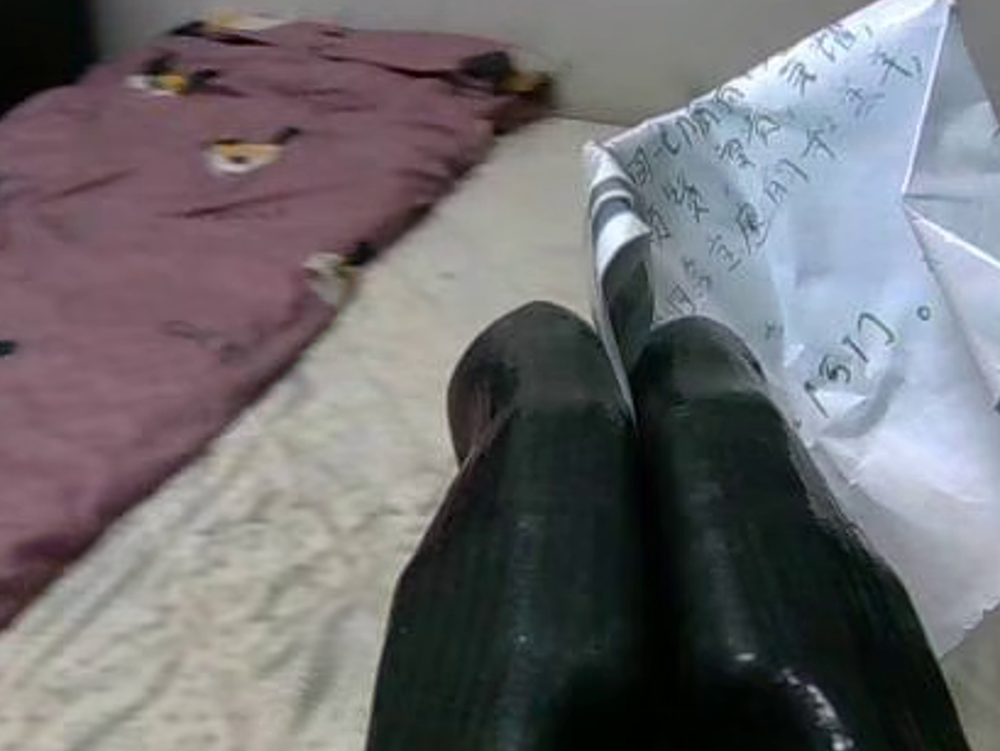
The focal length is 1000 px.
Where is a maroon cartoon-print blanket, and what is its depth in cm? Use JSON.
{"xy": [3, 333], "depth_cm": 83.2}
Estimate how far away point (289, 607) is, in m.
0.604
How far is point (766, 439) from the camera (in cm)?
7.2
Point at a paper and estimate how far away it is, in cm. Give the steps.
Pixel: (830, 204)
Opposite edges: (732, 80), (994, 603)
Apparent span = √((994 - 732)² + (603 - 80)²) = 585 px
Real span ≈ 7.2 cm
Distance from the camera = focal length · real span / apparent span = 1000 · 7.2 / 585 = 12.3 cm
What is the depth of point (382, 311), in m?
0.908
